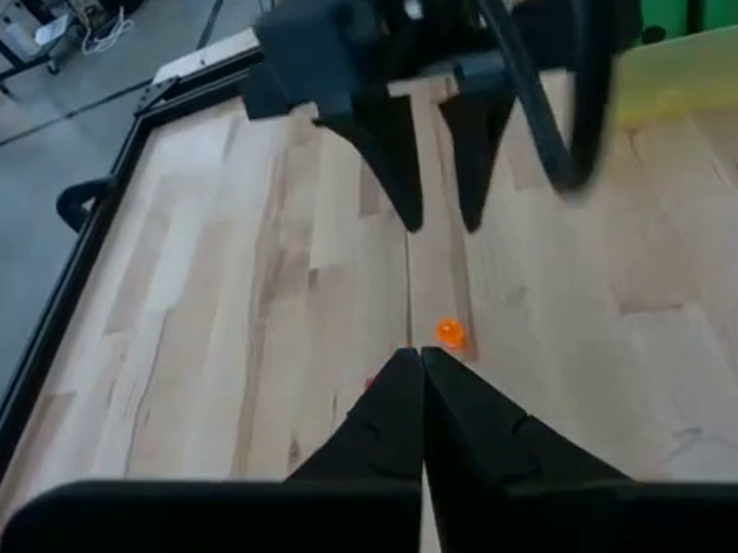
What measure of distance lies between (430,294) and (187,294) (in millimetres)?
236

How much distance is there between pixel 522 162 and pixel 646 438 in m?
0.23

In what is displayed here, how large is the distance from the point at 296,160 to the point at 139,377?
254mm

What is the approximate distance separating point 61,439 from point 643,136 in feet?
1.71

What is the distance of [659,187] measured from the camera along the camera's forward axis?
0.36 metres

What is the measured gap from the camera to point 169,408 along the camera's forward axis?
0.42 metres

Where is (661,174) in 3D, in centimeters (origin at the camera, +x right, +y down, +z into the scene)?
(20.2, -7.1, 36.6)

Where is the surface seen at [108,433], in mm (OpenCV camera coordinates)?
(-209, 126, 428)

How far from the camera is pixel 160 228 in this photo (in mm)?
573

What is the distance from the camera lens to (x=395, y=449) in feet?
0.21

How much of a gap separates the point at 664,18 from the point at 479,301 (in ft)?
0.87

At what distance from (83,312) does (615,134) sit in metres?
0.52

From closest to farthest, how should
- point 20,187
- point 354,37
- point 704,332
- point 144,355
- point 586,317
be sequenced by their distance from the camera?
point 354,37 < point 704,332 < point 586,317 < point 144,355 < point 20,187

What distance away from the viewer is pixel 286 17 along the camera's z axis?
192 mm

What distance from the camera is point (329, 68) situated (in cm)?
20.1

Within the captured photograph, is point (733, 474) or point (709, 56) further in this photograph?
point (709, 56)

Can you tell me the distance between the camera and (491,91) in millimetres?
226

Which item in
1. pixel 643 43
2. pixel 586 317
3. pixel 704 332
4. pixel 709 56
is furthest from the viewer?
pixel 643 43

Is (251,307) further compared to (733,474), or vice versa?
(251,307)

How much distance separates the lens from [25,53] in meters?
4.27

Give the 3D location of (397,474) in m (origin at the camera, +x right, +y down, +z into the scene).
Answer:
(0.003, 0.022, 0.059)

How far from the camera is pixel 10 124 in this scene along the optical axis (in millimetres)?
3875

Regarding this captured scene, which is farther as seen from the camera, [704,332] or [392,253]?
[392,253]
